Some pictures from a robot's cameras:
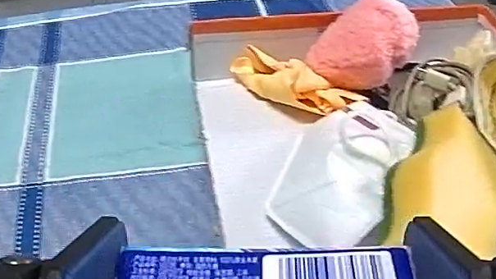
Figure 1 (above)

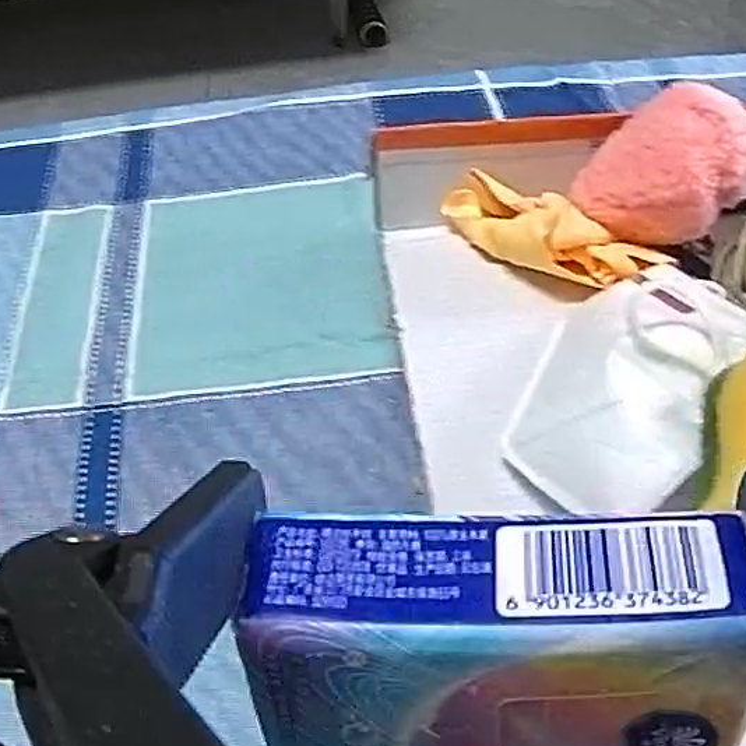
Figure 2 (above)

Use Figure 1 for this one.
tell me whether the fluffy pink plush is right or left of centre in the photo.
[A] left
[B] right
B
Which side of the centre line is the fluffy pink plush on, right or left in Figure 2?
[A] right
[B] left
A
